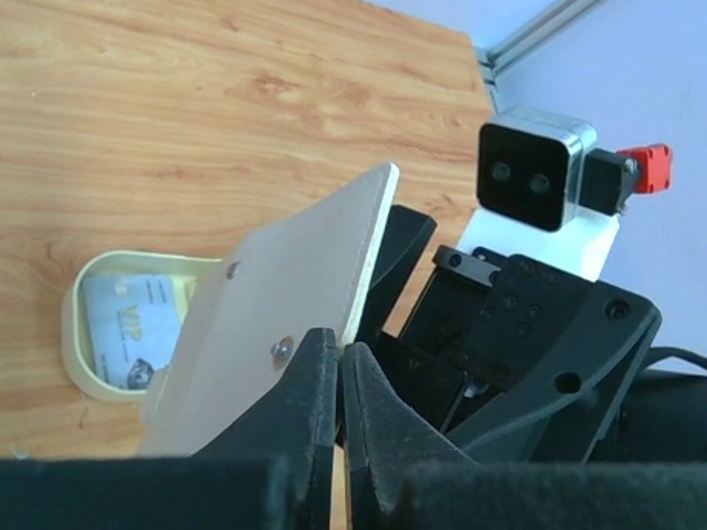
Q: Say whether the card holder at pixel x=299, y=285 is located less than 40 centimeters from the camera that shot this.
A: yes
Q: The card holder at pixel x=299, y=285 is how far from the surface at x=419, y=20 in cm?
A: 78.0
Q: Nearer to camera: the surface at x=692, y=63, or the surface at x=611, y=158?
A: surface at x=611, y=158
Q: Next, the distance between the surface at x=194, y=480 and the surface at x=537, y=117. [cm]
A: 26.0
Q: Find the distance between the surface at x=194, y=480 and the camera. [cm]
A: 3.4
